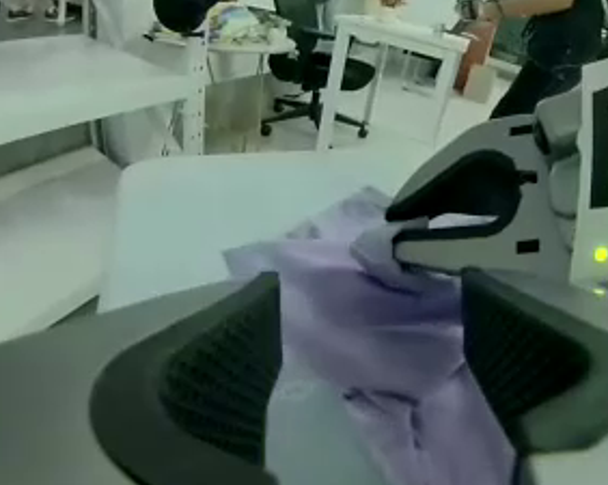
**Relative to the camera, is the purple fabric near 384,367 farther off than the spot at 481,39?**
Nope.

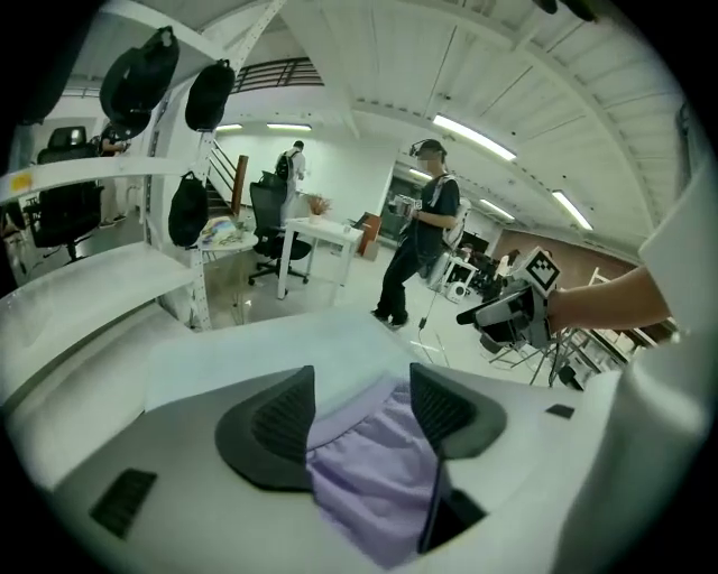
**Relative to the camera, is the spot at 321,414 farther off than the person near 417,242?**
Nope.

